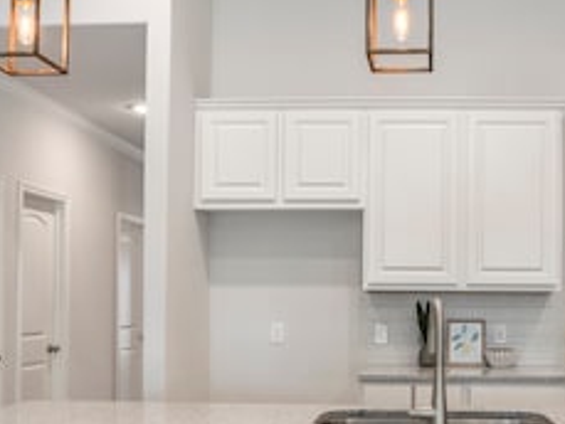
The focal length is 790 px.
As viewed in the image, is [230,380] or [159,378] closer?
[159,378]

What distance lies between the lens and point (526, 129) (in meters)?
4.09

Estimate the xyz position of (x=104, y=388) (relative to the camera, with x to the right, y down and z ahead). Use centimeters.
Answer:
(-142, 146, 664)

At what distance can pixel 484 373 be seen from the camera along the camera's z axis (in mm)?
3918

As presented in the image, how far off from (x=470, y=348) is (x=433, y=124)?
1.26 m

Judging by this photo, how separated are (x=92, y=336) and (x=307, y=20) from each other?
3.12m

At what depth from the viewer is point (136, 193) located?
759cm

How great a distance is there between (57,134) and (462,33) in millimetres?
2957

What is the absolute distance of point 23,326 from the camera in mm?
5371

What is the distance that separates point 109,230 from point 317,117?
3115 millimetres

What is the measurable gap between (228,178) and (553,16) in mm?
2071

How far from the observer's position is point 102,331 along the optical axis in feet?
21.7

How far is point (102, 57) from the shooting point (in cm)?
470

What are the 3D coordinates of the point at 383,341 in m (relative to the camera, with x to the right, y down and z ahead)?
(0.59, 0.74, 4.43)

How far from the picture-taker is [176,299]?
405cm

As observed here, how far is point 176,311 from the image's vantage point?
405cm

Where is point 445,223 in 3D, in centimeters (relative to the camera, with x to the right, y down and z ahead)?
(87, 6, 411)

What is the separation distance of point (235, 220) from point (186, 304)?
25.8 inches

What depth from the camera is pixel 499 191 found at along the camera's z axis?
4.07 metres
